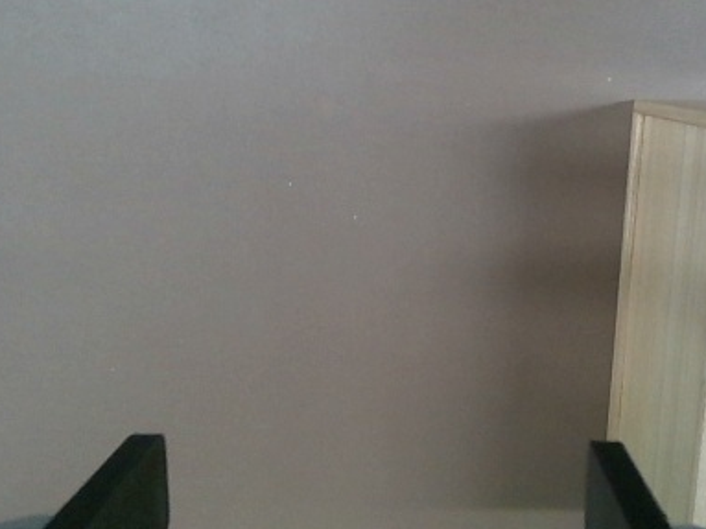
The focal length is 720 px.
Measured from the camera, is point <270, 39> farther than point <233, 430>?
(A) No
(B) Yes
(A) No
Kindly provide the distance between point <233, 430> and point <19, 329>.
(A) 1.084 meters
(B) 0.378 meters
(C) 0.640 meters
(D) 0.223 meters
(D) 0.223 meters
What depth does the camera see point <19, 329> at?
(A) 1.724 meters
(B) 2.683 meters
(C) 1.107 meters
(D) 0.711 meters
(D) 0.711 meters
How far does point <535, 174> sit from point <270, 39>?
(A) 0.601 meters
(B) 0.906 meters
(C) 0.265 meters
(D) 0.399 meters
(C) 0.265 meters
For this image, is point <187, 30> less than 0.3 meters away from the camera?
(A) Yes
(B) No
(B) No
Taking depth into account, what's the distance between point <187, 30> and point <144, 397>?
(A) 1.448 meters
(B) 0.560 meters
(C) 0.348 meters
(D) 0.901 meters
(C) 0.348 meters
